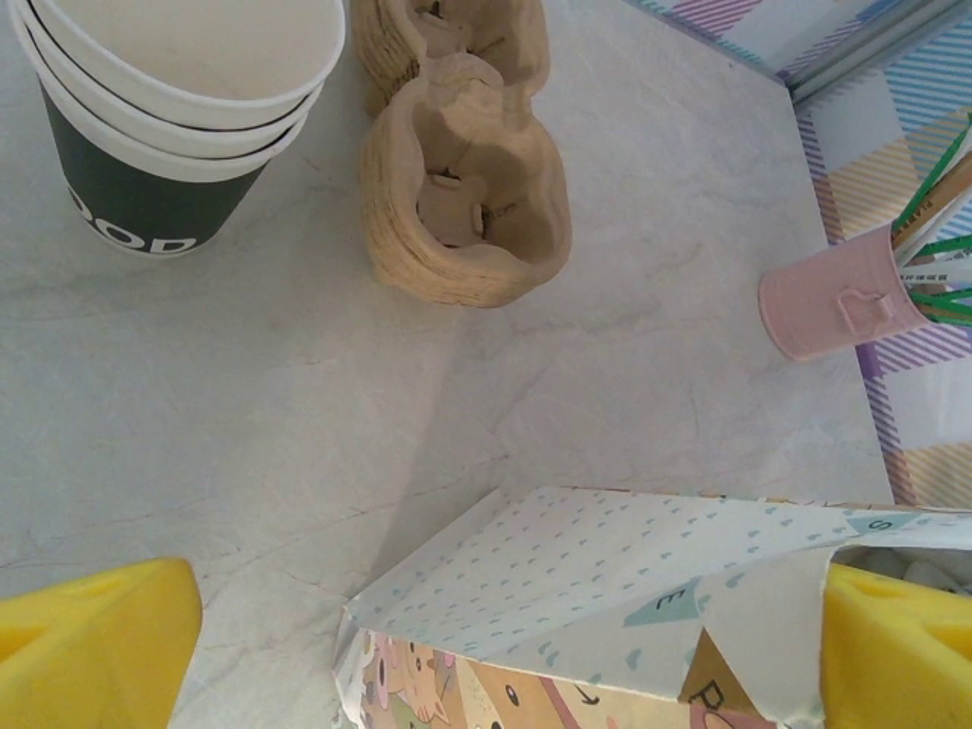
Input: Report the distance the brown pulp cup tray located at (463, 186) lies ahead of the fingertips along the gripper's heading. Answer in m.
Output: 0.282
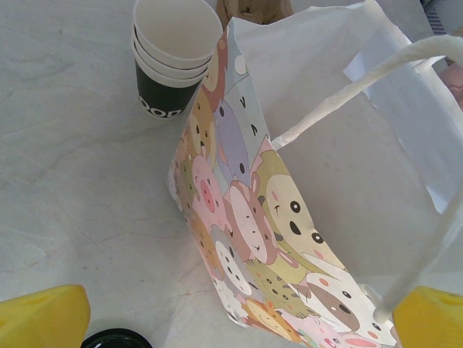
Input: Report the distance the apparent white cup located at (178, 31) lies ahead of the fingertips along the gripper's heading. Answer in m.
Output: 0.261
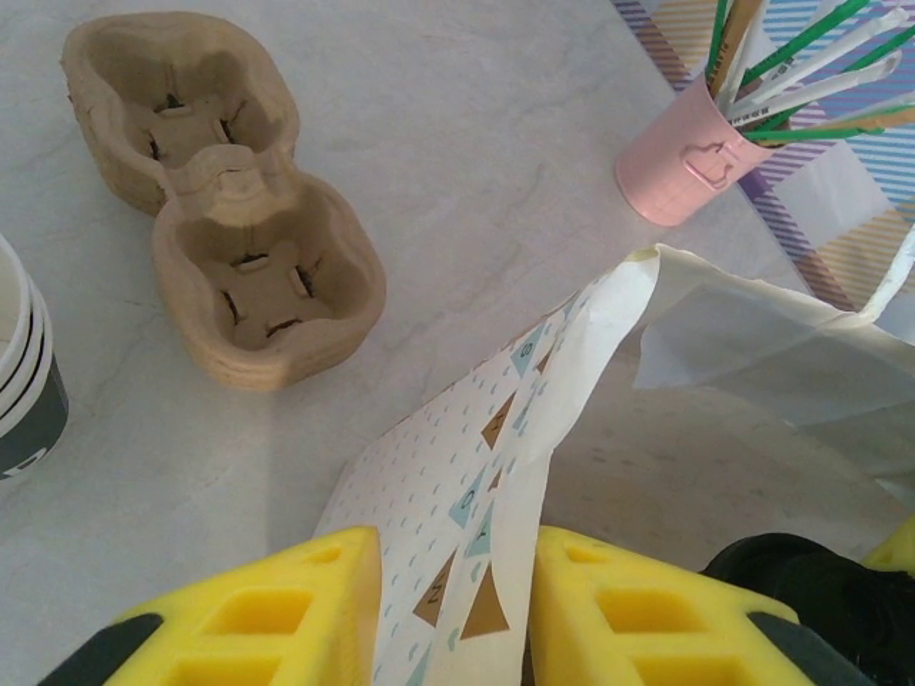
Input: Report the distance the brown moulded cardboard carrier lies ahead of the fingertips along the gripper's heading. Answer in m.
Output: 0.243
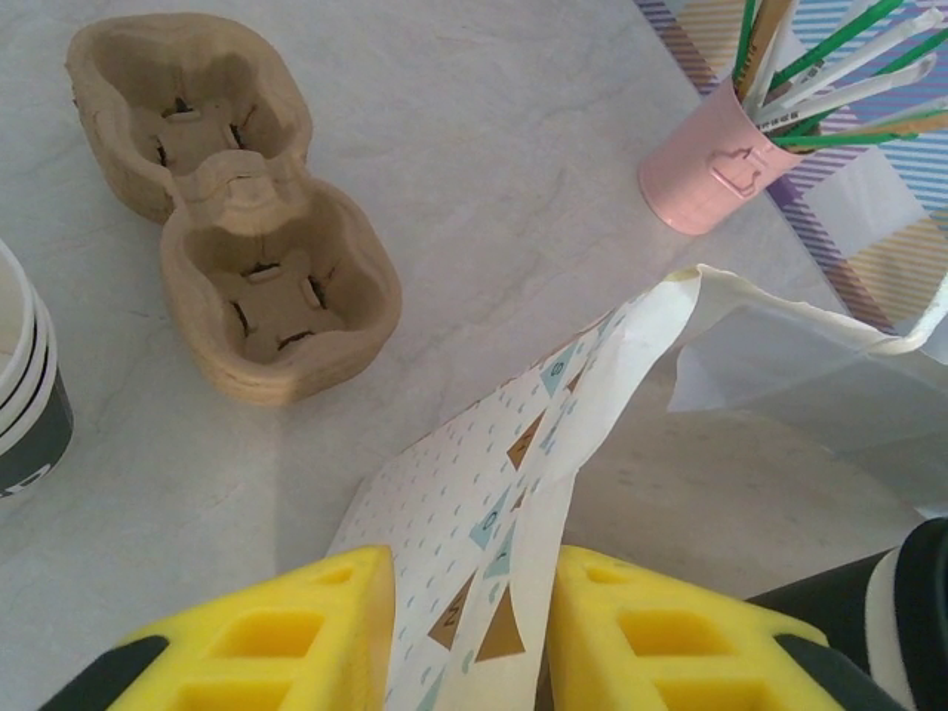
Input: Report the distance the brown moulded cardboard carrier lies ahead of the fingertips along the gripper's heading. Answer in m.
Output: 0.239
